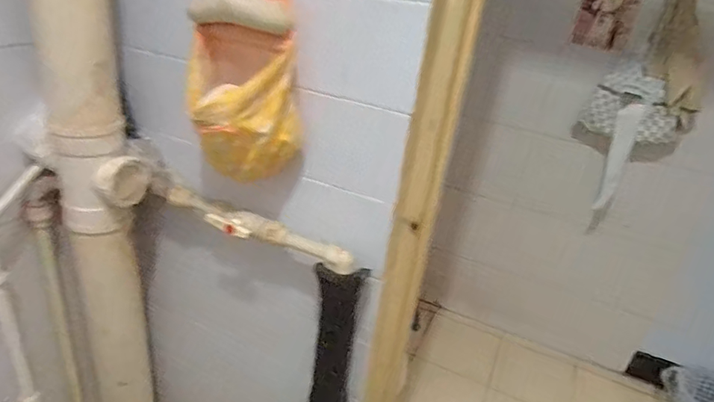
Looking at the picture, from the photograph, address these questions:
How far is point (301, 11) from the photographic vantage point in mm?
691

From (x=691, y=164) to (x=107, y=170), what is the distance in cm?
181.6

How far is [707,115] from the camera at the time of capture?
160.8 cm

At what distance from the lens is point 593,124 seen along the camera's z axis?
156.8 centimetres

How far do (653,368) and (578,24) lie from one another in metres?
1.362

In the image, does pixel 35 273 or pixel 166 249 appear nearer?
pixel 35 273

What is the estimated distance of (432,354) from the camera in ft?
6.165

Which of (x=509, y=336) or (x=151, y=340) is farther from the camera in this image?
(x=509, y=336)

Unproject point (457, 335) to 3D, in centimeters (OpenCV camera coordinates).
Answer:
(41.6, 55.5, 194.5)

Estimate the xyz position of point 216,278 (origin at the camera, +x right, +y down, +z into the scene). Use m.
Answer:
(-0.317, 0.174, 1.059)

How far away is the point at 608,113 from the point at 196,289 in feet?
4.354

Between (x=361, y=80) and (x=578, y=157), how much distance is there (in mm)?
1267

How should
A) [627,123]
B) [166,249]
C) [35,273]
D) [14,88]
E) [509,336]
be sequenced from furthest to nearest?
1. [509,336]
2. [627,123]
3. [166,249]
4. [35,273]
5. [14,88]

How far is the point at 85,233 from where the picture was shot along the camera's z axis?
869 mm

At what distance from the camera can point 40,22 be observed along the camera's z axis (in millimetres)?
744

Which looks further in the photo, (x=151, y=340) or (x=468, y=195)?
(x=468, y=195)

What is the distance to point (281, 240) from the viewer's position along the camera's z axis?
0.819 m

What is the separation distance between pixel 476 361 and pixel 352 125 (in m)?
1.462

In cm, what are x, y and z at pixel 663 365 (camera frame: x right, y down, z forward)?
(120.6, 64.5, 185.0)

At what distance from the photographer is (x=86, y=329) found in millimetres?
1081

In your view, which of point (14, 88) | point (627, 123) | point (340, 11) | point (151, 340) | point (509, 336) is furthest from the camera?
point (509, 336)

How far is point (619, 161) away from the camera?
1.567m

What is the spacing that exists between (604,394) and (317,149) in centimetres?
175.9
